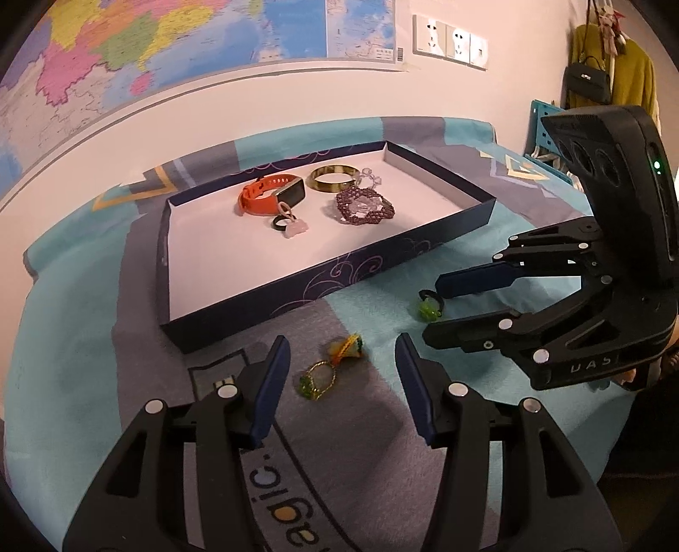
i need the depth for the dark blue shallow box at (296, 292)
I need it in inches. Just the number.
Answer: 6.2
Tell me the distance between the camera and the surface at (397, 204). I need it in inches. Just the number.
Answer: 10.3
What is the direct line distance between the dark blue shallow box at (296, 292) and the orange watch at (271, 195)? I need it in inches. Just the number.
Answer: 4.6
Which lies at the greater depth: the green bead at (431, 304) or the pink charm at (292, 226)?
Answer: pink charm
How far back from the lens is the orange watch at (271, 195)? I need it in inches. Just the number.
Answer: 9.0
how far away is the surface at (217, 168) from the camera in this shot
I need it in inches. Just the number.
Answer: 12.7
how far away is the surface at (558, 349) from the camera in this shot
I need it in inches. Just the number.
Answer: 2.8
